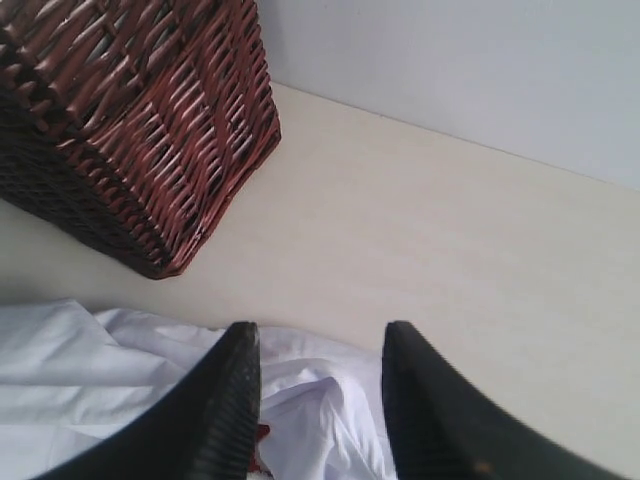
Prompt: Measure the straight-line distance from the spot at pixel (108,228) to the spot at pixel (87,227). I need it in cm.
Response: Roughly 4.4 centimeters in a straight line.

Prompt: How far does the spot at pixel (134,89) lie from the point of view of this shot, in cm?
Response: About 32.2 centimeters.

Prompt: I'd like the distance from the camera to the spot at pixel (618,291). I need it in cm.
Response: Roughly 44.8 centimeters.

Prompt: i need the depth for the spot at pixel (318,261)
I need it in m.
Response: Roughly 0.486 meters from the viewpoint.

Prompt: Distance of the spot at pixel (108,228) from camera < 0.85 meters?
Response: yes

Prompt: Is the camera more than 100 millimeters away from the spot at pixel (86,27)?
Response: yes

